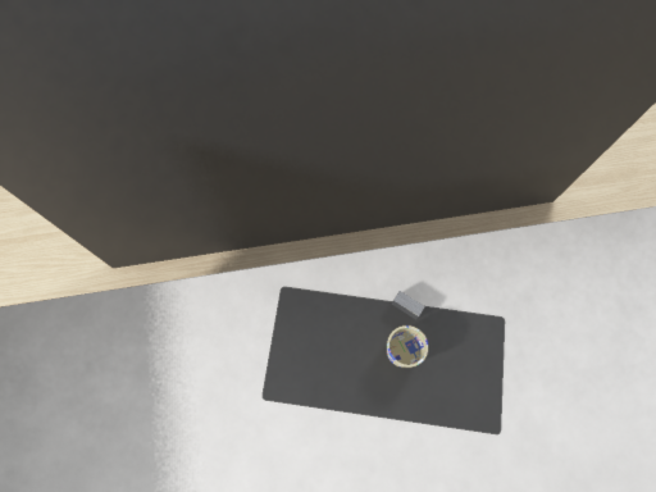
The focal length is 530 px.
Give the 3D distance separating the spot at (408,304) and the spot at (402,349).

about 8 centimetres

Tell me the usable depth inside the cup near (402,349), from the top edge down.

about 5 centimetres

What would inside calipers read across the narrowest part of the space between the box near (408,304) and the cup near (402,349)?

about 3 centimetres

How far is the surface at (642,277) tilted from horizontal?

about 0°

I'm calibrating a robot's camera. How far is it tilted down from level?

about 71°

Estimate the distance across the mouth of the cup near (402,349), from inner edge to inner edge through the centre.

about 6 centimetres

